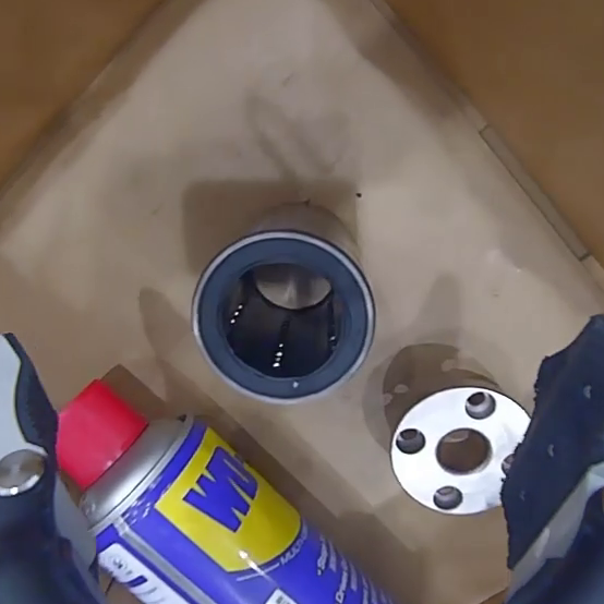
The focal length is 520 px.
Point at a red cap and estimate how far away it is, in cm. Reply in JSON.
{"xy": [98, 425], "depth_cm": 19.1}
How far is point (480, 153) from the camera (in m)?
0.192
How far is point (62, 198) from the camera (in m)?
0.209
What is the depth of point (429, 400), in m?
0.198
